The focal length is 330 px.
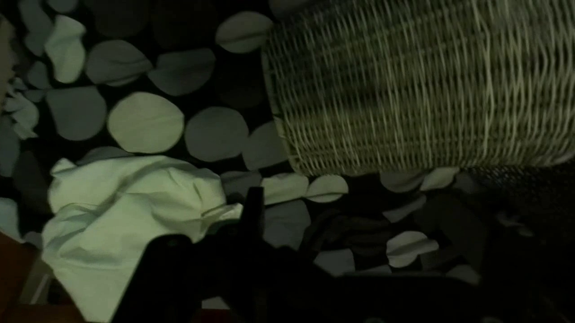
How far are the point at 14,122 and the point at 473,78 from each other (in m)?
0.689

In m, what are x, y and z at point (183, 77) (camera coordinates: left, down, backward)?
(0.142, -0.114, -0.439)

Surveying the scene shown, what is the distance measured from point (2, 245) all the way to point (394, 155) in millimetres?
673

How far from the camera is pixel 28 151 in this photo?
53.9 cm

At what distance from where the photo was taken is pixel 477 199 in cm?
69.0

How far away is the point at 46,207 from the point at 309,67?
19.64 inches

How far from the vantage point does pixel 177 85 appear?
44.2 cm

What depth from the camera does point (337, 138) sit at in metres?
0.336

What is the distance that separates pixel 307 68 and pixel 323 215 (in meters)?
0.357

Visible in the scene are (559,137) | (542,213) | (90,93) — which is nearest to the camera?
(559,137)

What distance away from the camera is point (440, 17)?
0.286 metres

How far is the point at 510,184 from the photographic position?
1.905 ft

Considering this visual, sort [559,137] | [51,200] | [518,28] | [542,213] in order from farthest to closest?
[542,213] > [51,200] > [559,137] > [518,28]

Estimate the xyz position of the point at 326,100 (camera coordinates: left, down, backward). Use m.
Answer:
(-0.036, -0.061, -0.320)

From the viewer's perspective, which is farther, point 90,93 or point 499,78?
point 90,93

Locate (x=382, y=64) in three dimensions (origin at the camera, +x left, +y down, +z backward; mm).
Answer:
(-84, -89, -300)

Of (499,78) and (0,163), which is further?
(0,163)

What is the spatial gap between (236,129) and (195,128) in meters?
0.060

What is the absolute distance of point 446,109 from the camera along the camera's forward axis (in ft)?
0.981

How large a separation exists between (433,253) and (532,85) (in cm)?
51.8

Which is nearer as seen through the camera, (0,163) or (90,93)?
(90,93)

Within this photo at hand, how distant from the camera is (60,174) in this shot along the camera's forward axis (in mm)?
467

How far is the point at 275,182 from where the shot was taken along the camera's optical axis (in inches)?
22.55
